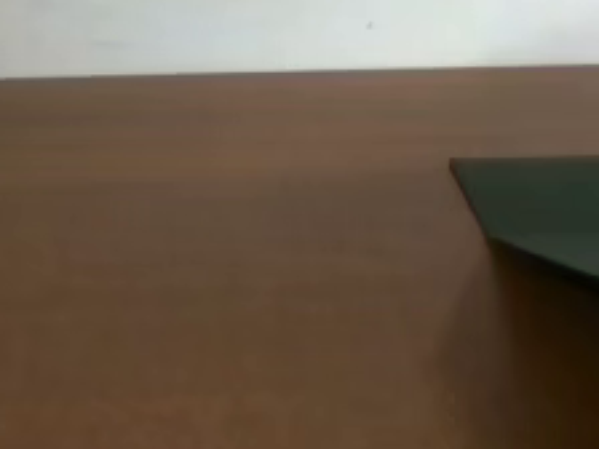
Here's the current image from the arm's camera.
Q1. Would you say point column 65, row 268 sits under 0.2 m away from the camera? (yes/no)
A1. no

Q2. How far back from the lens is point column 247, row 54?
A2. 644 mm

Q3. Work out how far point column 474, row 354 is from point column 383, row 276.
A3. 67 mm

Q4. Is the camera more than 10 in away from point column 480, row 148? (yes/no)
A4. yes

